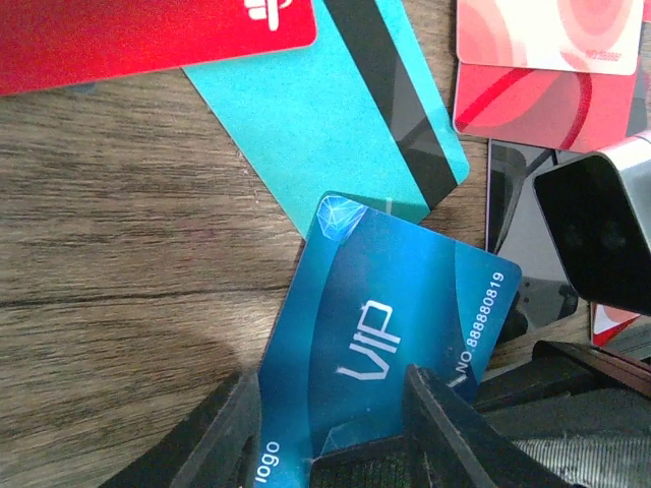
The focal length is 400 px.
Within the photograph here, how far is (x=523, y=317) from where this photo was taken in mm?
146

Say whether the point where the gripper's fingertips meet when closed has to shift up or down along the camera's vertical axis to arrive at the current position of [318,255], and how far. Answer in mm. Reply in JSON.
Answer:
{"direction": "up", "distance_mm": 33}

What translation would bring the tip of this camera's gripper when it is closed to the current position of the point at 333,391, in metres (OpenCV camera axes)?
(0.000, 0.002, 0.006)

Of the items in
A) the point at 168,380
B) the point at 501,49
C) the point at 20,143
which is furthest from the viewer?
the point at 501,49

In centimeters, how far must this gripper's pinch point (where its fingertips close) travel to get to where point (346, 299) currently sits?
2.3

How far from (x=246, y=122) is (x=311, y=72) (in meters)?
0.019

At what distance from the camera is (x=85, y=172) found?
74mm

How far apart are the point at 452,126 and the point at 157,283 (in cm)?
8.7

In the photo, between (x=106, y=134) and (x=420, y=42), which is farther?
(x=420, y=42)

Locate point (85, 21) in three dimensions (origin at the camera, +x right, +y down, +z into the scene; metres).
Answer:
(-0.042, -0.039, 0.068)

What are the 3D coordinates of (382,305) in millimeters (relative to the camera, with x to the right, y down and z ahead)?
(13, 15, 100)

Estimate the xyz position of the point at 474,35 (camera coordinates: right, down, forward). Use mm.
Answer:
(39, -58, 107)

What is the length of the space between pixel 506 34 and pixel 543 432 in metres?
0.104

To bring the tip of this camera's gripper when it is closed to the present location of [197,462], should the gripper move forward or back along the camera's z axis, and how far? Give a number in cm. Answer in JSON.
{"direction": "back", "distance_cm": 3.8}

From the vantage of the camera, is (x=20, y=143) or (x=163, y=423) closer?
(x=20, y=143)

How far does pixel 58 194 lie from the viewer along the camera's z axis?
2.87 inches

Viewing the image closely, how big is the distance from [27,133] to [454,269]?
93 mm

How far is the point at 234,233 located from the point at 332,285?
27 mm

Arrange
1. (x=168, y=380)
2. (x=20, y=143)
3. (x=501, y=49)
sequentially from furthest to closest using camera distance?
(x=501, y=49) > (x=168, y=380) > (x=20, y=143)

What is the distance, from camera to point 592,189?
10.3 centimetres

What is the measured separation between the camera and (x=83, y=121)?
0.072 meters

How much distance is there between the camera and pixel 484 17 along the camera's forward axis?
10.7 cm

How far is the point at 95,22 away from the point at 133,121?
0.056ft

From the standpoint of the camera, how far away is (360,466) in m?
0.093

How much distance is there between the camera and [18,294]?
73 millimetres

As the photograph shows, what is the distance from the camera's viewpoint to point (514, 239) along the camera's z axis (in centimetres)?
13.4

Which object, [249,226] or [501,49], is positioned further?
[501,49]
